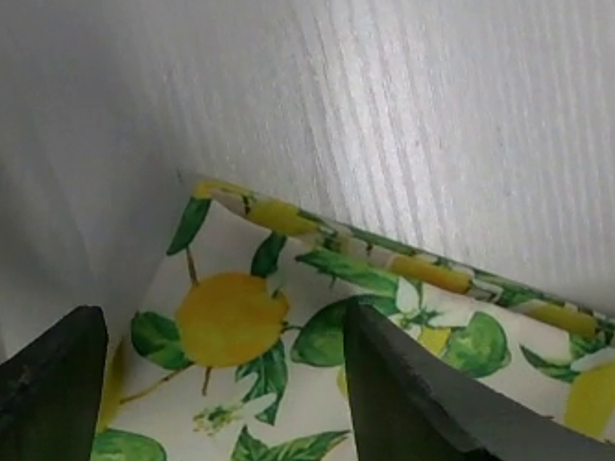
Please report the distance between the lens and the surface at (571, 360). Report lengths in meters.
Maybe 0.166 m.

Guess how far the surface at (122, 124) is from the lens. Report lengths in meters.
Roughly 0.137 m.

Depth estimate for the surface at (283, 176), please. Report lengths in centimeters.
Somewhere near 14.8 cm.

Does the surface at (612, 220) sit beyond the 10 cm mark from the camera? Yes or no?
Yes

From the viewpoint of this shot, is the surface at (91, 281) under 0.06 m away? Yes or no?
No

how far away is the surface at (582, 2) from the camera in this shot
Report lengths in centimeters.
It's about 14.0 cm away.

